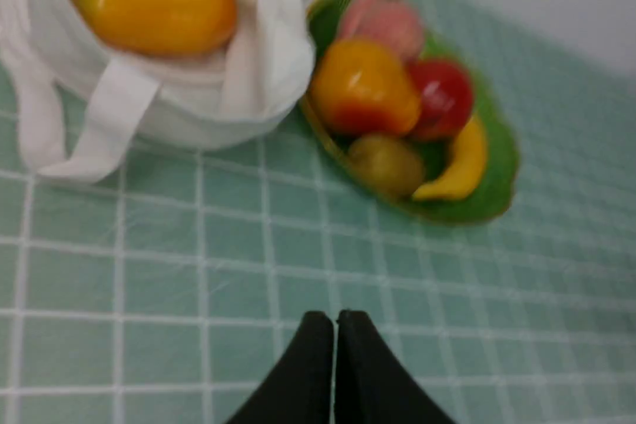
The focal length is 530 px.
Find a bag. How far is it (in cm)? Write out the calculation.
Location: (257, 74)
Edges: (16, 91), (304, 91)
Apparent span = 304 - 16 = 288 px
True span ≈ 16.6 cm
Distance from the camera = focal length · true span / apparent span = 530 · 16.6 / 288 = 30.5 cm
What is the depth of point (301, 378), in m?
0.086
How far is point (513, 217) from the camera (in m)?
0.569
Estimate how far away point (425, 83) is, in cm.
43.0
